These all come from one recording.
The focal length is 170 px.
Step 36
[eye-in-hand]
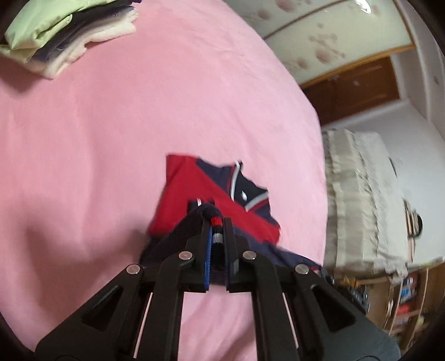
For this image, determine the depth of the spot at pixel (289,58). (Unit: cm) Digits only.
173.8
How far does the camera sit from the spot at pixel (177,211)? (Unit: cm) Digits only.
24.7
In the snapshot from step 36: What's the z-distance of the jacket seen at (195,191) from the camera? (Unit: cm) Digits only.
27.5
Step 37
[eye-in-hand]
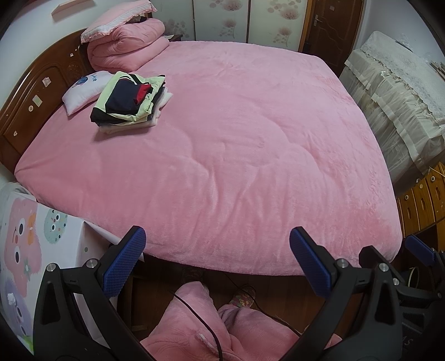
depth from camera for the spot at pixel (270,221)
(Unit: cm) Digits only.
49.2
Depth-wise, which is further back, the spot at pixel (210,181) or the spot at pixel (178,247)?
spot at pixel (210,181)
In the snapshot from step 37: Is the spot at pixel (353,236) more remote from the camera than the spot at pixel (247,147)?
no
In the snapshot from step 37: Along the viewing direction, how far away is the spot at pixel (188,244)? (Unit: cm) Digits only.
48.8
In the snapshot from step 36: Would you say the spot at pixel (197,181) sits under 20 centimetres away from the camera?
no
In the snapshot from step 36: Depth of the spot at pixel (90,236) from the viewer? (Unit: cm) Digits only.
16.6
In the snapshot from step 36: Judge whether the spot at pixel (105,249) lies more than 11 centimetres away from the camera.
yes
